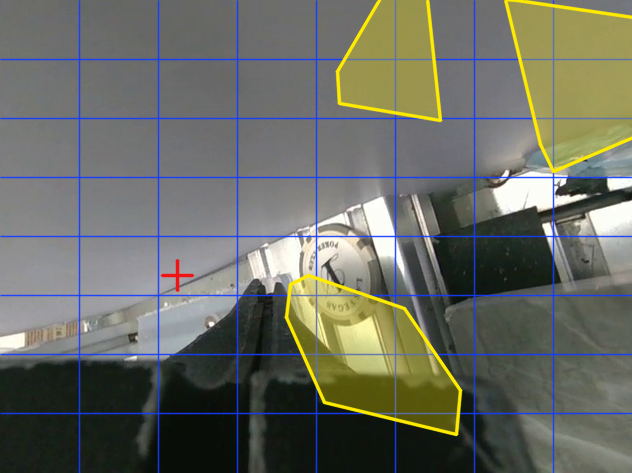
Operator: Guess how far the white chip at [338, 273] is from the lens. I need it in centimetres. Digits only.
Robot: 16.8
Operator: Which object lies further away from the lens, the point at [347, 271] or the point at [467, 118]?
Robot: point at [347, 271]
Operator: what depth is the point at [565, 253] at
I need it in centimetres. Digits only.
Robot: 13.3
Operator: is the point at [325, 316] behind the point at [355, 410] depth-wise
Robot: Yes.
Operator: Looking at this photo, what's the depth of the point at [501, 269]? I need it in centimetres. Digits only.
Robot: 14.5
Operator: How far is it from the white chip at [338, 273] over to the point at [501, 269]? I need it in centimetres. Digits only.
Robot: 5.7
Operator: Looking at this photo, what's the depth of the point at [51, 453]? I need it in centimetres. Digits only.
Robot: 2.8
